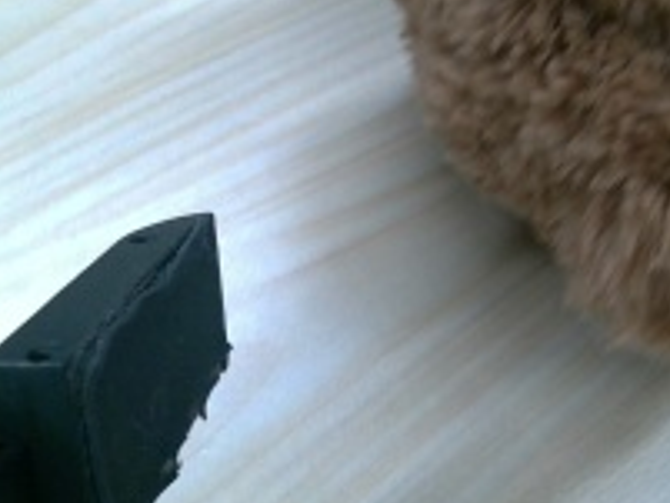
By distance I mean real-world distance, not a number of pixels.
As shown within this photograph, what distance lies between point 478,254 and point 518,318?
0.060ft

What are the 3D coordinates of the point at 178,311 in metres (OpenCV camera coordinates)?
(-0.018, 0.007, 0.091)

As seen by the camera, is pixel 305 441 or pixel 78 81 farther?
pixel 78 81

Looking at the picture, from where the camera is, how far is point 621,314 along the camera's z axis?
11.2 centimetres

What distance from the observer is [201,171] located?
18.2cm

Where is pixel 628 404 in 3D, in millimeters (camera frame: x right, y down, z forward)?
(63, 33, 149)

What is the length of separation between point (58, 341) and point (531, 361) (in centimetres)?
10.8

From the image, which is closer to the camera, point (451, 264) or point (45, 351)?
point (45, 351)

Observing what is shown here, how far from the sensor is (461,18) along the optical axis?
0.365 feet

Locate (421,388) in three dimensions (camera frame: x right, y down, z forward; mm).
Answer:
(19, 29, 153)

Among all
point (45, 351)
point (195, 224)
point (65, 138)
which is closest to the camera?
point (45, 351)

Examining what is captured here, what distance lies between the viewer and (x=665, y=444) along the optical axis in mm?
145

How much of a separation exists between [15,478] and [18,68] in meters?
0.156

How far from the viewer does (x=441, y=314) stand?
0.161m

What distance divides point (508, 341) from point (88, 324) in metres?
0.104

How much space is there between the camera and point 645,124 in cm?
10.1

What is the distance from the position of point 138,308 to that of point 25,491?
0.78 inches

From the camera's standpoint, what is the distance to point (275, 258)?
170 millimetres

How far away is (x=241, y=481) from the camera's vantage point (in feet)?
0.474

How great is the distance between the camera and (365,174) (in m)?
0.181

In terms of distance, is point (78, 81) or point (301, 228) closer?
point (301, 228)

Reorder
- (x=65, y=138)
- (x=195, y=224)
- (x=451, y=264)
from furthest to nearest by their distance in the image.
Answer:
(x=65, y=138), (x=451, y=264), (x=195, y=224)
